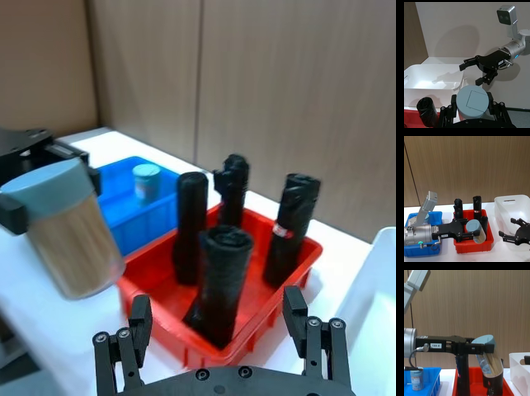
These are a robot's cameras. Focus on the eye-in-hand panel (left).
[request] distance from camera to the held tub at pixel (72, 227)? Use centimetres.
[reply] 19.2
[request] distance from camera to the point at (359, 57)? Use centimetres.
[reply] 48.0
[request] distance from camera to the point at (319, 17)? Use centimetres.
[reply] 49.9
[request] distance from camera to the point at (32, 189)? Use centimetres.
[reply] 17.8
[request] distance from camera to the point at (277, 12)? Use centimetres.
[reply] 54.1
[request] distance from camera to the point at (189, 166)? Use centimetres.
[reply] 80.9
